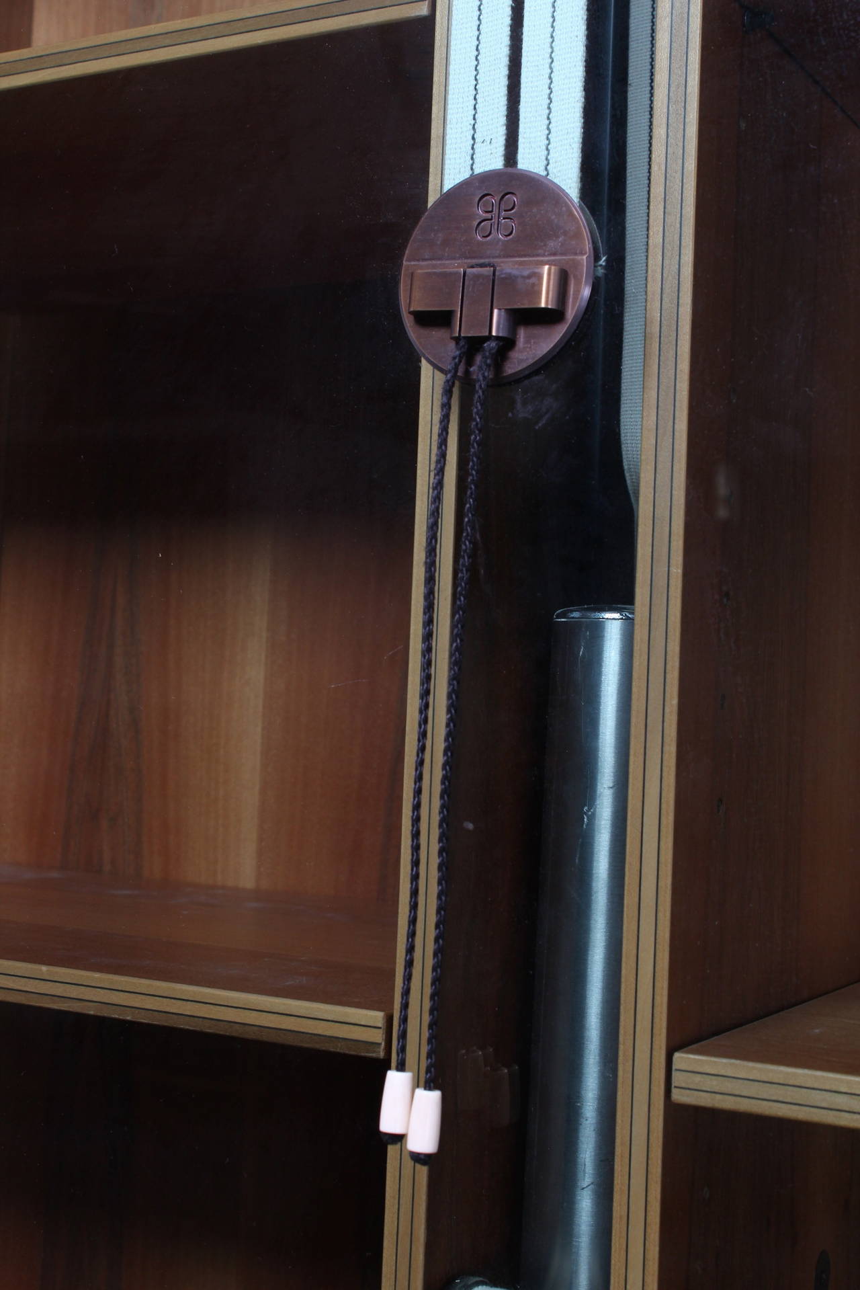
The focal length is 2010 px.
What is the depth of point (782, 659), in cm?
87.0
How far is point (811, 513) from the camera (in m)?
0.902
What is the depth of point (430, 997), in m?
0.802
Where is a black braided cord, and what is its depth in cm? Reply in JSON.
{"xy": [455, 685], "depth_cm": 81.1}
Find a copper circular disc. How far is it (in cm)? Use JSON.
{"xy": [503, 238], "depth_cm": 83.1}
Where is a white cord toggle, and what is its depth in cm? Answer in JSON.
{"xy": [424, 1125], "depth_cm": 78.0}
